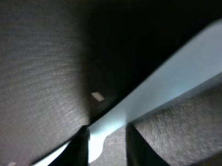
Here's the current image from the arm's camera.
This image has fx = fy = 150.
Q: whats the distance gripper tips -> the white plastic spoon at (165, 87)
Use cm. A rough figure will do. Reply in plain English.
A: The straight-line distance between the gripper tips and the white plastic spoon at (165, 87) is 5 centimetres.
